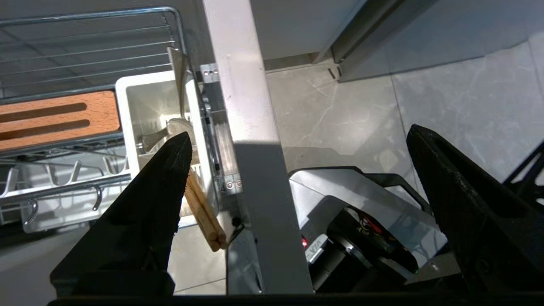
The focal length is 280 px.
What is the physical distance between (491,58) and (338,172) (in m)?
0.782

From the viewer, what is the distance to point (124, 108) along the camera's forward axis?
0.886 feet

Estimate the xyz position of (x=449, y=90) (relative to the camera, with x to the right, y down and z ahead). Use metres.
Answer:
(0.602, -0.227, 0.915)

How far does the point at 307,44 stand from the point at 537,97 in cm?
90.9

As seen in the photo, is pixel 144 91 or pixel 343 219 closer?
pixel 144 91

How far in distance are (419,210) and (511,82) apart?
70.0 centimetres

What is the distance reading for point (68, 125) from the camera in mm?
262

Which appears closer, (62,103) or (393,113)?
(62,103)

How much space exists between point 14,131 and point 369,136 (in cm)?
83.8

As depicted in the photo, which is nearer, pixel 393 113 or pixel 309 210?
pixel 309 210

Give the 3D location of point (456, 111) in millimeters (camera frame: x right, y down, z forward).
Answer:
(630, -156, 918)

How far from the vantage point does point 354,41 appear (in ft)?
2.281

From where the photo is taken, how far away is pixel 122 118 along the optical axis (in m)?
0.271

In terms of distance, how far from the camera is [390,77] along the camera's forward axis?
0.890m

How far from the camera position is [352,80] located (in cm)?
87.2

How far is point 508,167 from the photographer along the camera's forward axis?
37.39 inches

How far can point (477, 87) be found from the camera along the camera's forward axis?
0.930 meters
